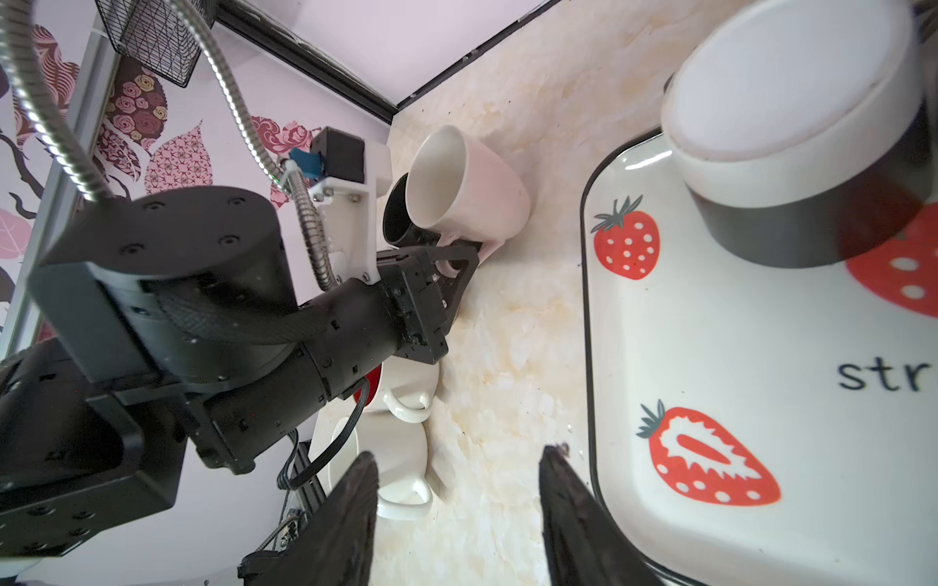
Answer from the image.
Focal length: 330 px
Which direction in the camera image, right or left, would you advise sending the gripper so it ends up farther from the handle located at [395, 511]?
right
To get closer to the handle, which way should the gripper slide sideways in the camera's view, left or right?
left
